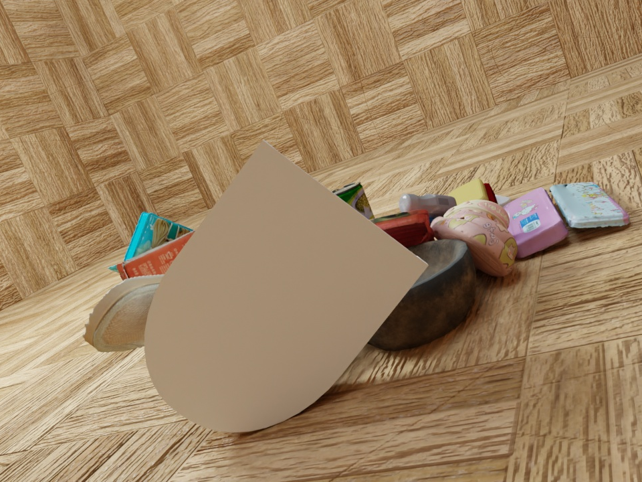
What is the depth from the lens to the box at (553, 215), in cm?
84.4
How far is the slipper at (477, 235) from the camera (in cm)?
78.2
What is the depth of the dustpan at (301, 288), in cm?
60.1
